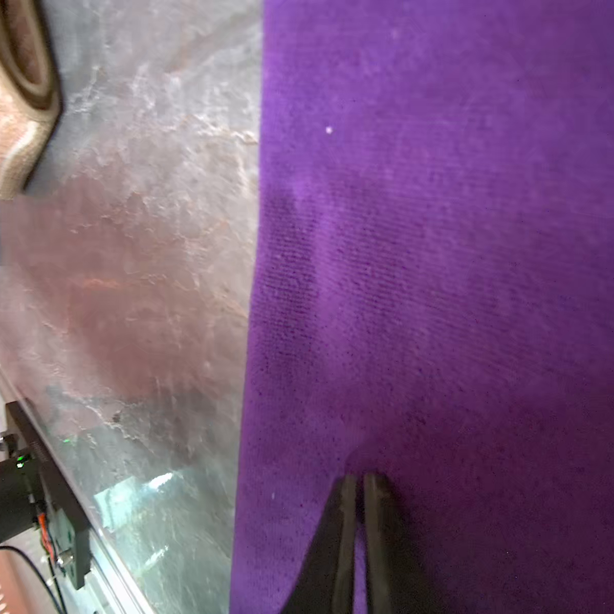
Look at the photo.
the purple cloth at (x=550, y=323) left-right relation to gripper: right
vertical aim offset for the purple cloth, gripper frame: up: 5.3 cm
